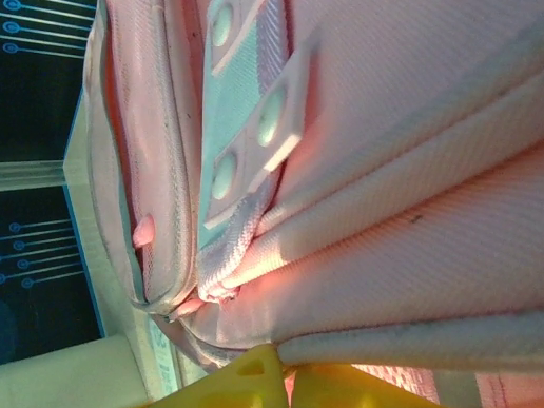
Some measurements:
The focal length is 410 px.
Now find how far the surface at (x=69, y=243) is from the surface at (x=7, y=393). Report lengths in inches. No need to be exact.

Approximately 14 inches.

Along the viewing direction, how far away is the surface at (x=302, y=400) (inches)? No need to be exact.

Approximately 3 inches.

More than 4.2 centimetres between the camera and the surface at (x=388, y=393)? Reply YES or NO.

YES.

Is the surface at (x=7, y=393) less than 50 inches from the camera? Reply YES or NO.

YES.

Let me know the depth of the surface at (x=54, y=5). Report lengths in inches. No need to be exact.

About 21 inches.

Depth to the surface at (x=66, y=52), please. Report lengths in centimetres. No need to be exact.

Approximately 60 centimetres.

